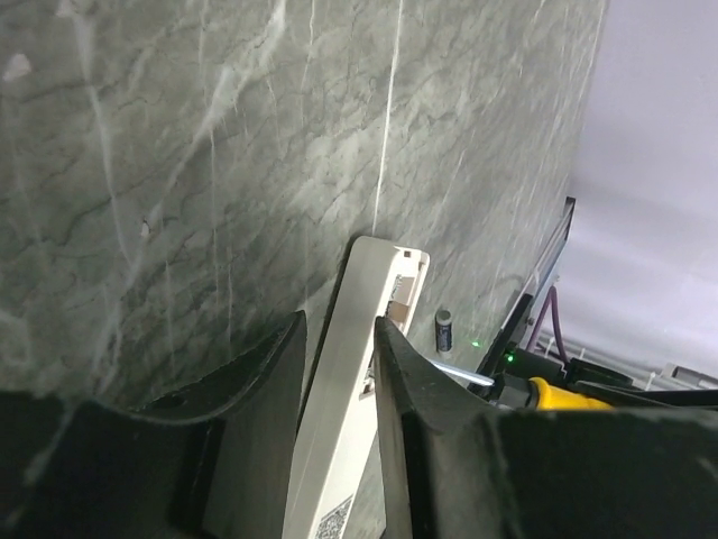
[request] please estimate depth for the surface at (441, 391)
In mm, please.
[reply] 84 mm
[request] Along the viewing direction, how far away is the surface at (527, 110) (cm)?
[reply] 31.1 cm
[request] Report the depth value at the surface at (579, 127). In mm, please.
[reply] 499 mm
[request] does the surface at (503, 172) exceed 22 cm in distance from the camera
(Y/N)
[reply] Y
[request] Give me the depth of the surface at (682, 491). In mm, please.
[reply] 30 mm
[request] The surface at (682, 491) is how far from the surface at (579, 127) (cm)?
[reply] 55.3 cm
